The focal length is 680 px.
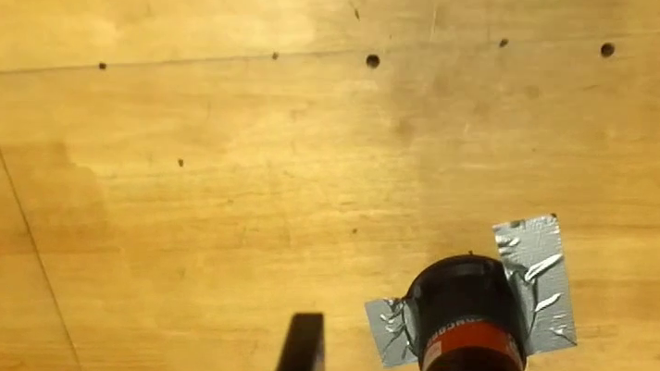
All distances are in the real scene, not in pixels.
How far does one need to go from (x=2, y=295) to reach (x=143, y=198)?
0.18 m

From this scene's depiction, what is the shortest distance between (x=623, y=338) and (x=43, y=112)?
49.7cm

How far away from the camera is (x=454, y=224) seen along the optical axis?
1.726 feet

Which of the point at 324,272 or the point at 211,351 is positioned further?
the point at 211,351

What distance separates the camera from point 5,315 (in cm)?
63.6

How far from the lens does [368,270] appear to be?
553 millimetres

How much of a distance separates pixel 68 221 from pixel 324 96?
0.811 ft

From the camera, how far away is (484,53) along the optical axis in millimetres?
473

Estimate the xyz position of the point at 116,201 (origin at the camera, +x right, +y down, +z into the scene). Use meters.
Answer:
(-0.173, 0.014, 0.567)

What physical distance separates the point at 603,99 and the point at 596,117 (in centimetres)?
1.3

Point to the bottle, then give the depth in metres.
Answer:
[467, 342], 0.449 metres

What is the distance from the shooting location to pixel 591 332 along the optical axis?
54.4cm

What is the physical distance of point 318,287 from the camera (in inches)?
22.31

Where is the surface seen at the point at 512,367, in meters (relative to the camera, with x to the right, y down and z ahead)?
(0.120, 0.120, 0.430)

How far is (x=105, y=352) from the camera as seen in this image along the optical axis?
24.70 inches

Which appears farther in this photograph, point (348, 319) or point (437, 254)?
point (348, 319)

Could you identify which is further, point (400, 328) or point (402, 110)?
point (400, 328)

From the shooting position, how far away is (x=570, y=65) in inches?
18.36
